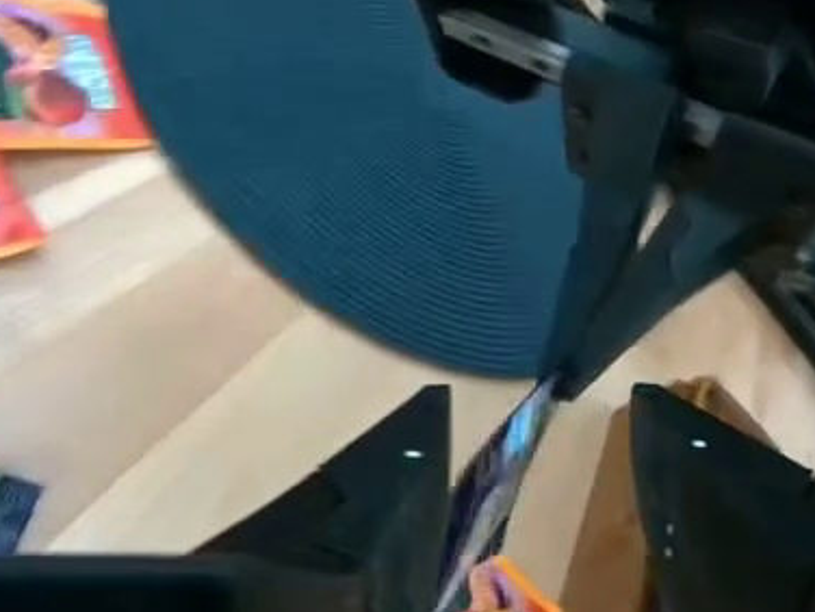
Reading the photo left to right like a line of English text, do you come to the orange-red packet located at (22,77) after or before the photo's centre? before
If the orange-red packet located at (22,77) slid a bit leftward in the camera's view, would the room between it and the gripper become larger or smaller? larger
